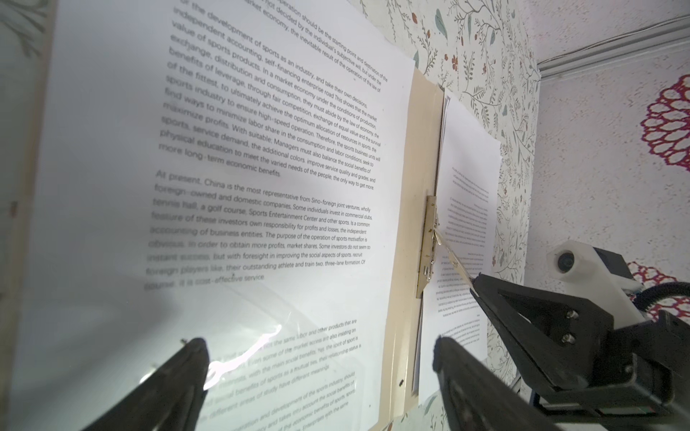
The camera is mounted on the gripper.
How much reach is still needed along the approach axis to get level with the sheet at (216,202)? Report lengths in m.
Something like 0.046 meters.

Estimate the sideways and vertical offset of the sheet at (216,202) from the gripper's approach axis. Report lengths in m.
Move the gripper 0.051 meters left and 0.040 meters up.

